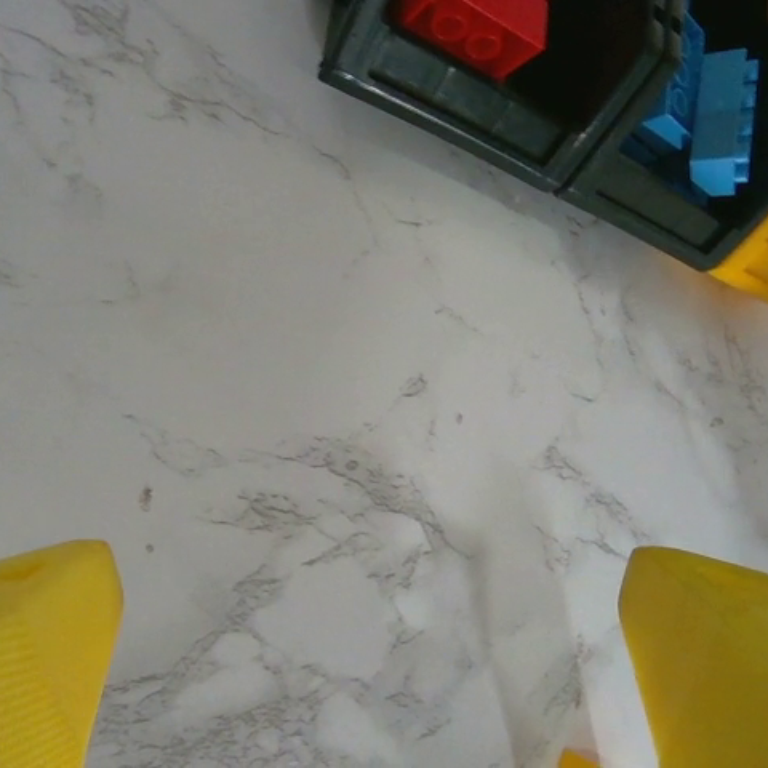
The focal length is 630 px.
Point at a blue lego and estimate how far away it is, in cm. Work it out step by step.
Location: (727, 100)
Endpoints: (717, 196), (730, 51)
Span in pixels = √((730 − 717)² + (196 − 51)²) = 146 px
Actual span ≈ 7.0 cm
Depth = focal length × actual span ÷ span in pixels = 630 × 7.0 ÷ 146 = 30.2 cm
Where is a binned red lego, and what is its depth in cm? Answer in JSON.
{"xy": [492, 36], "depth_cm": 22.5}
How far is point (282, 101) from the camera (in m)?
0.244
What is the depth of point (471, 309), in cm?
28.5
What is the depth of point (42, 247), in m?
0.195
